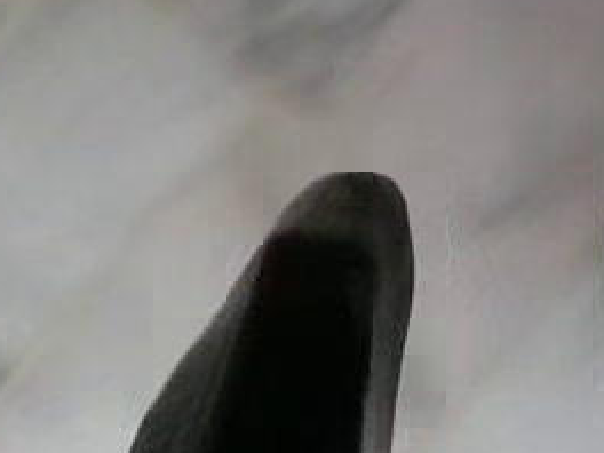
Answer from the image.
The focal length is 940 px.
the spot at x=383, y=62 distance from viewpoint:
0.64 meters
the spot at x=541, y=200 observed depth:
0.61 meters
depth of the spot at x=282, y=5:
0.68 meters
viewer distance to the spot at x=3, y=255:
0.78 meters
